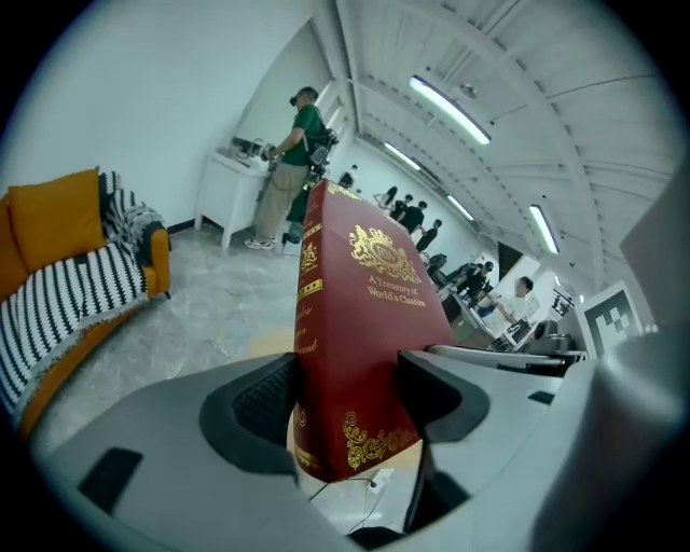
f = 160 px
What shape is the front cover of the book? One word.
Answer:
Rectangular
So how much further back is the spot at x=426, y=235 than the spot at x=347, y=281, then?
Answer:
around 12.5 ft
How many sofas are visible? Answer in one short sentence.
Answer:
There is one sofa.
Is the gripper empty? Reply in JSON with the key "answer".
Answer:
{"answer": "no"}
